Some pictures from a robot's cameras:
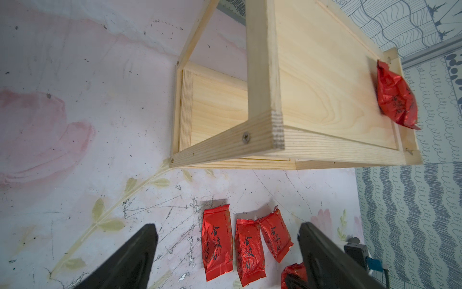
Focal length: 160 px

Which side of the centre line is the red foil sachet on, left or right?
right
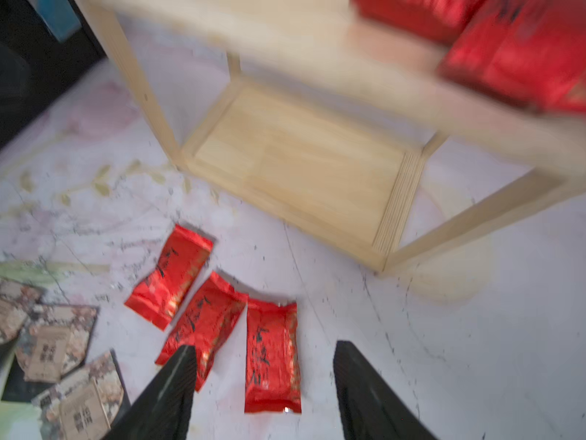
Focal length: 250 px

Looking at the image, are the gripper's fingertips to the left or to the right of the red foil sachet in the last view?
right
